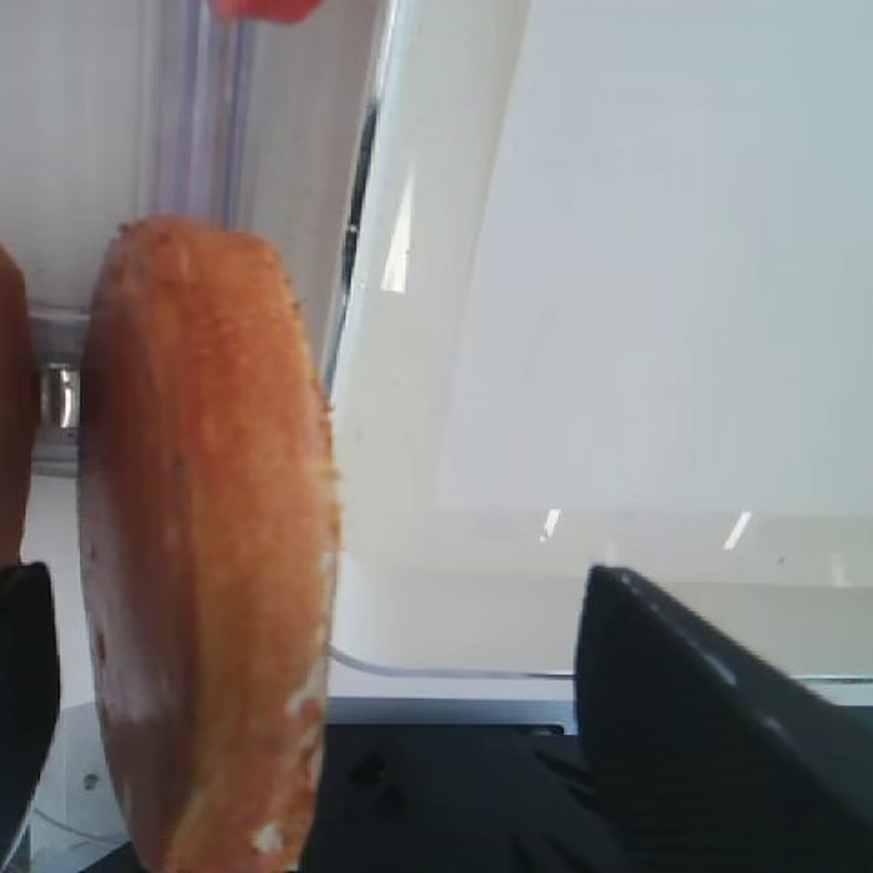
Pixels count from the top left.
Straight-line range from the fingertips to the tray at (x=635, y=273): 10.8 cm.
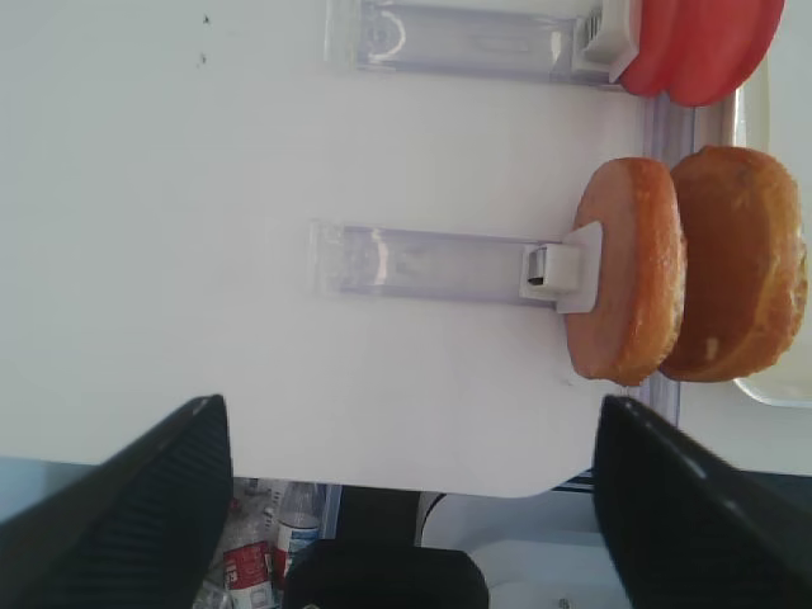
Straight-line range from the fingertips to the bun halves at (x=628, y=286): 13.2 cm.
